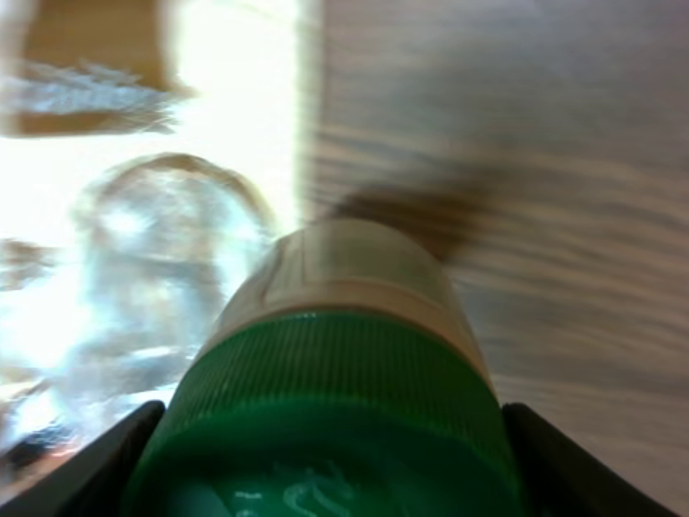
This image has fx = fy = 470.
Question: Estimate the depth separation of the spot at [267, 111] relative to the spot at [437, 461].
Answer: Depth difference is 10.5 cm.

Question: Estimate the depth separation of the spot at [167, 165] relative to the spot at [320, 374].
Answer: Depth difference is 10.5 cm.

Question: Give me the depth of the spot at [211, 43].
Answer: Roughly 16.0 cm from the viewpoint.

